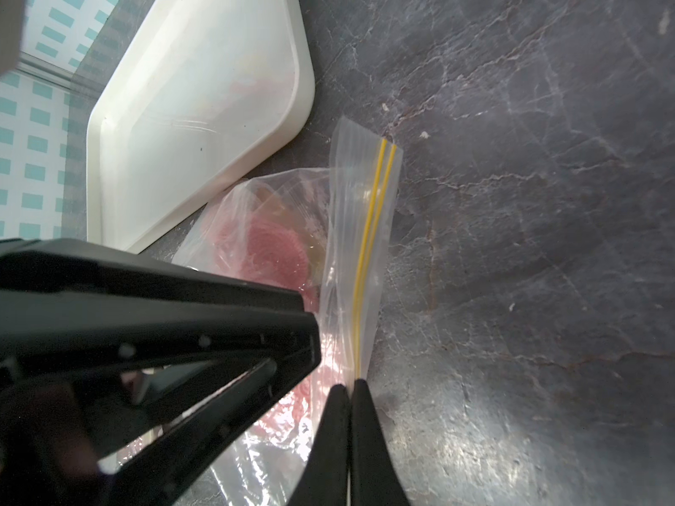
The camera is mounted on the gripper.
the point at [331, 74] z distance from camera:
0.182 metres
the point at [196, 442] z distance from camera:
0.080 metres
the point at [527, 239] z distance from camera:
0.115 metres
